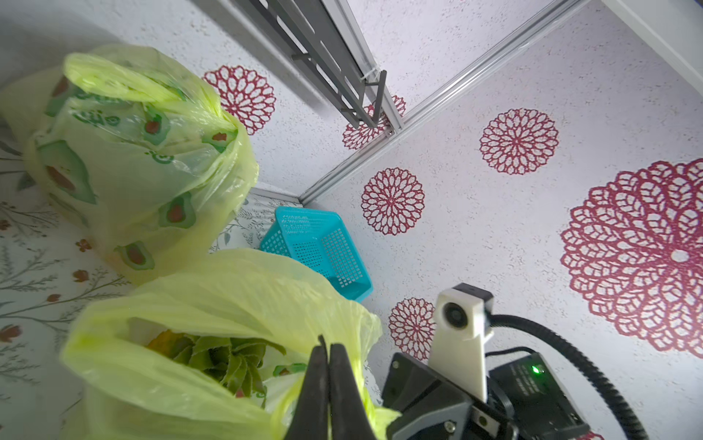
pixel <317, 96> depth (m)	0.525
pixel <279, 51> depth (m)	0.401
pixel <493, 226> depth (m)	0.664
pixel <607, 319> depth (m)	0.553
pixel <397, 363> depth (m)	0.241
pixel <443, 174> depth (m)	0.728
